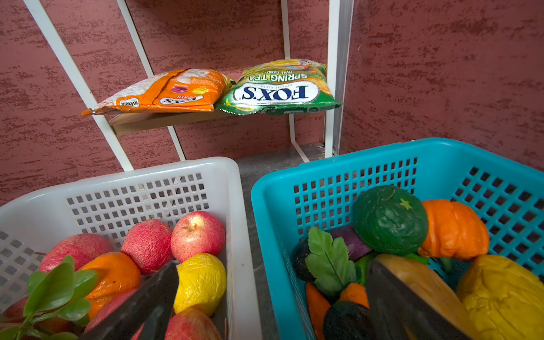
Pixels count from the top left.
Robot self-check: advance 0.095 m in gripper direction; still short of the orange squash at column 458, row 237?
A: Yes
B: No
B
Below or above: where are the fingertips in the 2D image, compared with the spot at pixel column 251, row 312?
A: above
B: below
A
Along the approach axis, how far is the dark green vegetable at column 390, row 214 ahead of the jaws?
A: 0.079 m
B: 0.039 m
A
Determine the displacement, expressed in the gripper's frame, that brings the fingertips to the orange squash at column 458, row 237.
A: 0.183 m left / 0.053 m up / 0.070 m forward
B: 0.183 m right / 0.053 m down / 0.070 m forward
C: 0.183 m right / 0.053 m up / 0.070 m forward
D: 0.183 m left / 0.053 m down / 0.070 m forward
B
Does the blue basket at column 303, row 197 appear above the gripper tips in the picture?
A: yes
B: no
A
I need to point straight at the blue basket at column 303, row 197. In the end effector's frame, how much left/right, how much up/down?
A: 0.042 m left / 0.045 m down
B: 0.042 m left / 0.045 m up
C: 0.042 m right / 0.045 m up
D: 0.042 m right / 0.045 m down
D
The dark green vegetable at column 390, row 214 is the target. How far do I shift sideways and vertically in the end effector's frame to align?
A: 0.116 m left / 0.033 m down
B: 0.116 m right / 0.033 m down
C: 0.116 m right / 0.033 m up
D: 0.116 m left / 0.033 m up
B
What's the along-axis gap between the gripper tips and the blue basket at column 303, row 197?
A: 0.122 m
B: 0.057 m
A
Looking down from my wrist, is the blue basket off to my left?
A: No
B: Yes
A
